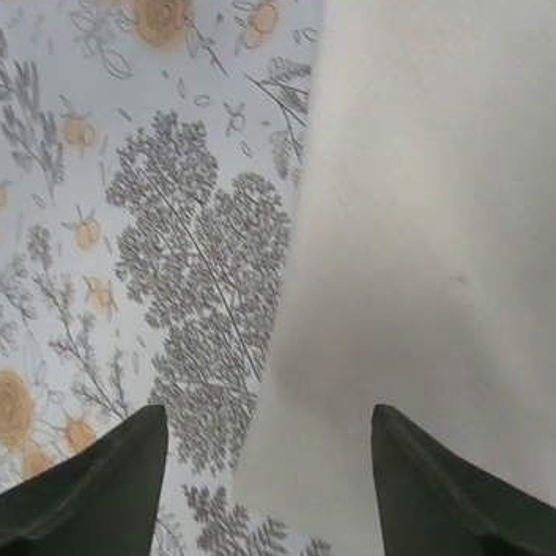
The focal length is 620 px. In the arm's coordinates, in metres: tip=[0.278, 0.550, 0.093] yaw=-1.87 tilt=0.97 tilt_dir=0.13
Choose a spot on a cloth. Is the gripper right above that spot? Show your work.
Cloth: at (533, 268)
Spot straight below the gripper: (359, 396)
Gap right in the image ≈ 0.051 m
Gap up in the image ≈ 0.038 m
Image right, in the arm's axes = (cos(yaw), sin(yaw)) = (cos(-1.87), sin(-1.87)) = (-0.295, -0.956)
Image up, in the arm's axes = (-sin(yaw), cos(yaw)) = (0.956, -0.295)
Move = gap right * image right + gap up * image up = 0.051 * (-0.295, -0.956) + 0.038 * (0.956, -0.295) = (0.021, -0.060) m
Goal = tip + move = (0.278, 0.550) + (0.021, -0.060) = (0.299, 0.490) m
Length of the move = sqrt(0.021^2 + (-0.060)^2) = 0.064 m
Lined up (within 0.02 m)? 0.064 >= 0.02, so no
